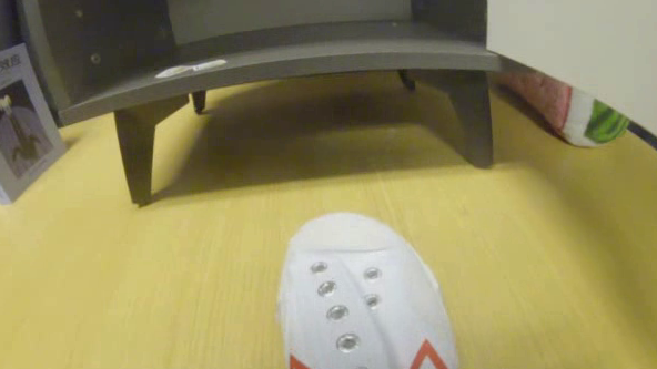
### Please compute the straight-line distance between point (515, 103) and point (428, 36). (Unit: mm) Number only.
239

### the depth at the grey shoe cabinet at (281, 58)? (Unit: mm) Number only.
250

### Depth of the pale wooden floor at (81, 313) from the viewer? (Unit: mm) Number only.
210

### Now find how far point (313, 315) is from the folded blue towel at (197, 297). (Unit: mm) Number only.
Not visible.

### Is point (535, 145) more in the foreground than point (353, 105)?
Yes.

